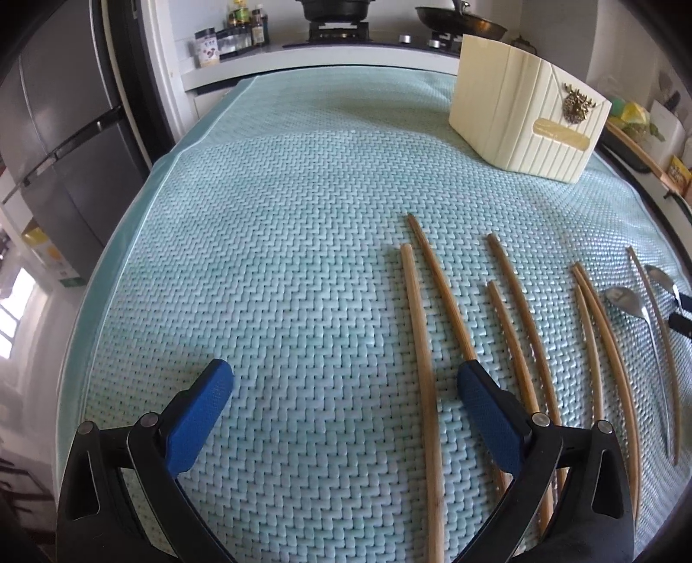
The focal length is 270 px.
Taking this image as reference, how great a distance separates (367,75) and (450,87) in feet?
0.56

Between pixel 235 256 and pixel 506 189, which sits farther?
pixel 506 189

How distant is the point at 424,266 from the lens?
0.472 ft

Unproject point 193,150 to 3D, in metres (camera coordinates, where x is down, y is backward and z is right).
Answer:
(-0.146, -0.227, -0.162)

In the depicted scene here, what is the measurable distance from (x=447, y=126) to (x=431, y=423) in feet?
1.03

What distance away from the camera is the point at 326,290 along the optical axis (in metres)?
0.14

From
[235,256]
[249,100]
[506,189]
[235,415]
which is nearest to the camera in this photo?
[235,415]

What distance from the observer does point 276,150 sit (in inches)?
8.55

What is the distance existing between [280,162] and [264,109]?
17.6 cm

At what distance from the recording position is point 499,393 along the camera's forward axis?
77mm

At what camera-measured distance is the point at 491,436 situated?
72 millimetres

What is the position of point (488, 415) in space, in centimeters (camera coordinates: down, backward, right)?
(4.5, -7.6, 5.1)

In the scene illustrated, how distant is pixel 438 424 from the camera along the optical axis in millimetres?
98

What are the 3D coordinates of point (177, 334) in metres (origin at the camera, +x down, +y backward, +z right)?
(0.026, -0.120, -0.088)

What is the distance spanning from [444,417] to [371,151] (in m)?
0.21

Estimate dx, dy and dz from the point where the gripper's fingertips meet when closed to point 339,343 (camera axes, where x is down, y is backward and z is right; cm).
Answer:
(-0.9, 1.1, -0.2)

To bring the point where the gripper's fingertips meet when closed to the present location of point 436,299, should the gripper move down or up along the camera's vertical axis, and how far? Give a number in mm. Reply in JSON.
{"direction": "up", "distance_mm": 28}

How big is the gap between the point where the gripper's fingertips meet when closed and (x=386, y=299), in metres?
0.04

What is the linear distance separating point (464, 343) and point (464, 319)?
1.4 centimetres

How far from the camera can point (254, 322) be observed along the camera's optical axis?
0.412ft

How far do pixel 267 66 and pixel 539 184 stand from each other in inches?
23.49

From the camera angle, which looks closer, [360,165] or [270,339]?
[270,339]

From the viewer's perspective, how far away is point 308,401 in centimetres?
10.5

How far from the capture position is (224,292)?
135mm

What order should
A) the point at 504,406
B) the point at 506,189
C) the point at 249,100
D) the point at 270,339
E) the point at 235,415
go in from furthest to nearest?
the point at 249,100, the point at 506,189, the point at 270,339, the point at 235,415, the point at 504,406

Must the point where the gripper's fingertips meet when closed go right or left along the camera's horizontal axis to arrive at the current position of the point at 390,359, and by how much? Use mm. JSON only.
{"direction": "right", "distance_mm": 21}

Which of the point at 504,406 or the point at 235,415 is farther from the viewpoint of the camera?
the point at 235,415
